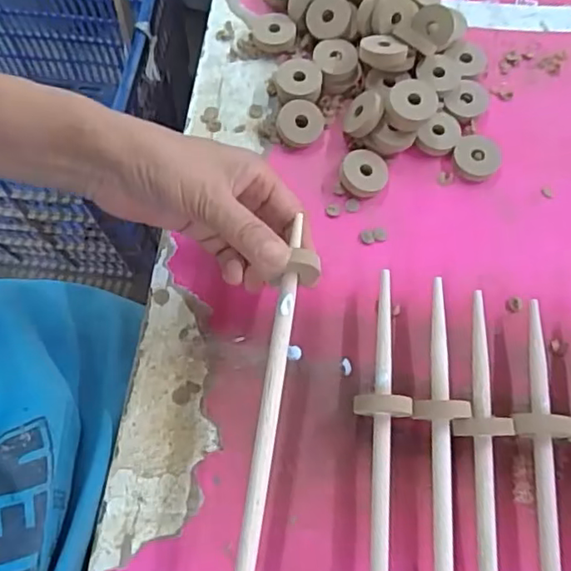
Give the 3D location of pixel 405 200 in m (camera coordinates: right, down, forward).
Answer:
(0.089, -0.063, 0.425)

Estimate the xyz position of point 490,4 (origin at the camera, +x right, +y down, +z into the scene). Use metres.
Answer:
(0.175, -0.240, 0.487)

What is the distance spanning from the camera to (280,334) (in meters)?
0.327

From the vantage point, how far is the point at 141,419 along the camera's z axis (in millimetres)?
369

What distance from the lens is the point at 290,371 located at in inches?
15.01

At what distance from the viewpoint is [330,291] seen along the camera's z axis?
1.319 feet

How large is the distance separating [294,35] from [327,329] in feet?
0.786

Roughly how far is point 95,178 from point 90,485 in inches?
7.30

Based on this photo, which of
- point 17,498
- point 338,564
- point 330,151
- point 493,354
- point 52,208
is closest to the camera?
point 17,498

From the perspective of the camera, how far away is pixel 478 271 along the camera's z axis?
0.409m

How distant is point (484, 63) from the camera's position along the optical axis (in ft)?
1.517

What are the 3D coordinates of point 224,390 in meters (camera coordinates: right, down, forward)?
(-0.040, 0.068, 0.377)

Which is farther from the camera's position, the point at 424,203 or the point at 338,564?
the point at 424,203

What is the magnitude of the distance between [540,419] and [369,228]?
6.56 inches

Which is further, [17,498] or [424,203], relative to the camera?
[424,203]

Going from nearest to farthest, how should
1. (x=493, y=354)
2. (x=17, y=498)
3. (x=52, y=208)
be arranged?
(x=17, y=498), (x=493, y=354), (x=52, y=208)

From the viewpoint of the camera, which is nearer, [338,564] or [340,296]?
[338,564]

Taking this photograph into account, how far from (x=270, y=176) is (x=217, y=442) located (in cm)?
17.1

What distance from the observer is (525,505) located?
1.190 ft

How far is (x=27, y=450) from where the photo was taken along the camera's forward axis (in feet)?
1.012

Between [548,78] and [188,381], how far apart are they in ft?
1.202

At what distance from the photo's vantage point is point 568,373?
38.9 cm

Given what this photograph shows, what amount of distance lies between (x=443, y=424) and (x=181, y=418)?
0.164 m
